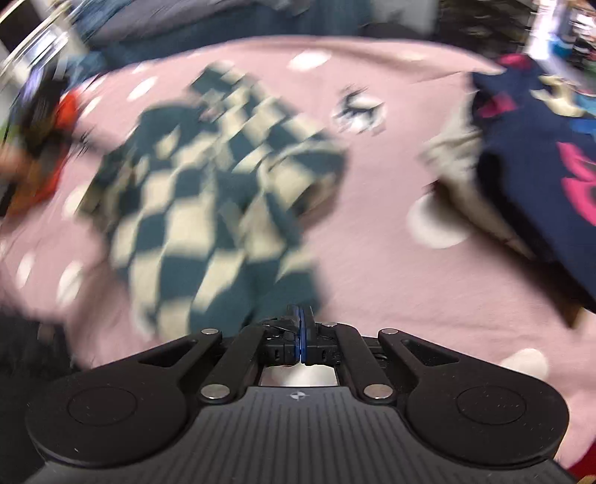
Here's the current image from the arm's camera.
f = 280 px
Input: Estimate the distance between the camera and the pink bedsheet at <373, 261>.
a. 420 mm
b. 261 mm
Output: b. 261 mm
Input: How do the spot at <375, 96> and the spot at <253, 28> compare, which is closer to the camera?
a. the spot at <375, 96>
b. the spot at <253, 28>
Output: a. the spot at <375, 96>
Input: What's the camera's distance to the spot at <481, 257>?
a. 232 mm
b. 547 mm
c. 839 mm
d. 356 mm
Output: a. 232 mm
Input: I want to know how far the spot at <365, 363> is from the camera.
a. 32 mm
b. 69 mm
Output: b. 69 mm
Input: The spot at <252, 79> is how far from the camera?
a. 253 mm
b. 148 mm
c. 433 mm
Output: c. 433 mm
Input: what depth is the spot at <452, 421> at
a. 64 mm
b. 97 mm
c. 42 mm
Output: c. 42 mm
Input: Give me the range from the camera to the spot at <345, 334>.
a. 184 mm
b. 92 mm
Output: b. 92 mm
